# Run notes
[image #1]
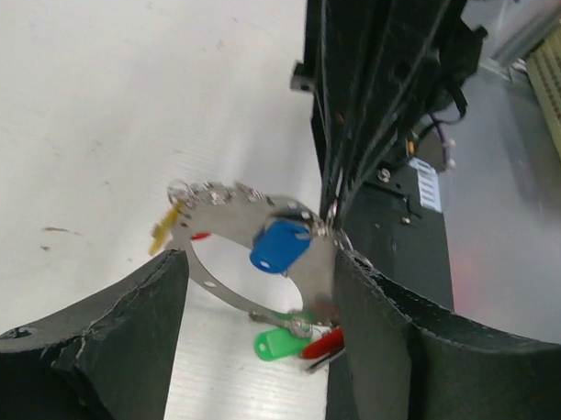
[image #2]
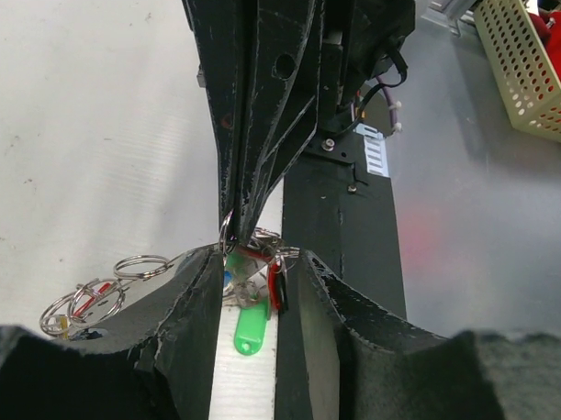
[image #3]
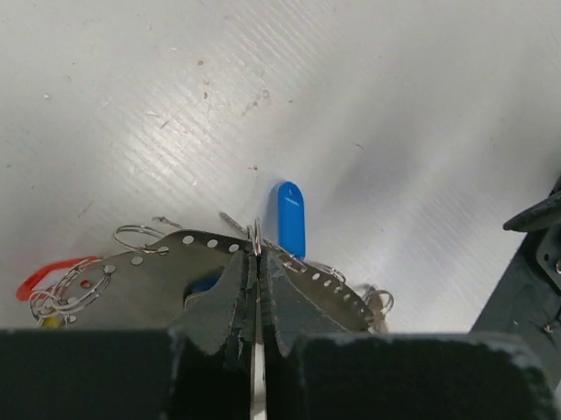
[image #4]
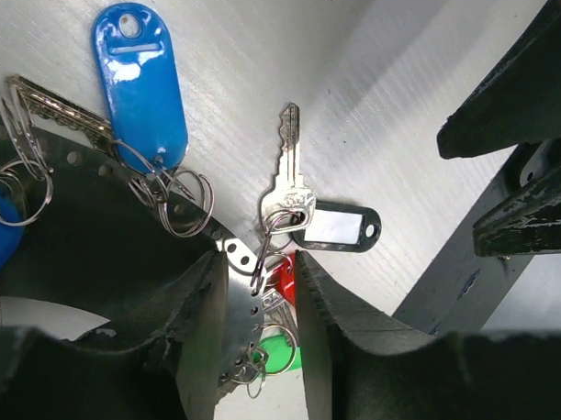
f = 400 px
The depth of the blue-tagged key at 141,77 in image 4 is 0.11 m.
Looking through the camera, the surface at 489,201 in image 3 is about 0.30 m away.
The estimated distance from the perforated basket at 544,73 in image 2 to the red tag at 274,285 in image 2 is 0.49 m.
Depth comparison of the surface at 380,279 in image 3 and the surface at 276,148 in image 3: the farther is the surface at 380,279 in image 3.
